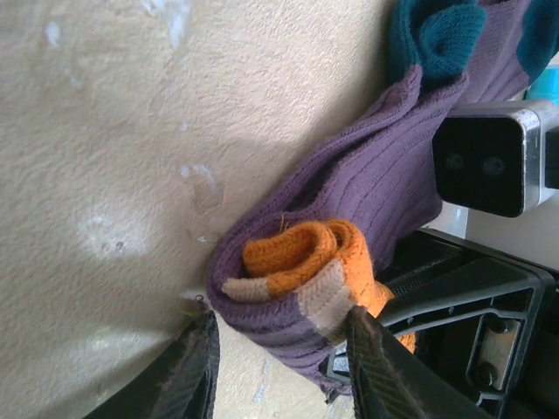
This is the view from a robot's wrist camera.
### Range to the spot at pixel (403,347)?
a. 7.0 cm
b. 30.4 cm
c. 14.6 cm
a. 7.0 cm

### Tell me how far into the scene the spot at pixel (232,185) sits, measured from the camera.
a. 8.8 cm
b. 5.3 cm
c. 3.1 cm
a. 8.8 cm

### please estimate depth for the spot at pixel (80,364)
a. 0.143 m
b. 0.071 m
b. 0.071 m

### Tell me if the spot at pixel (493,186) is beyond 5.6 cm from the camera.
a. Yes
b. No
a. Yes

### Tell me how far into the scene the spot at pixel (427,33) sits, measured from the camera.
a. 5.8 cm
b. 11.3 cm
b. 11.3 cm

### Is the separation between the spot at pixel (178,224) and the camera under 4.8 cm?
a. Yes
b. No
b. No

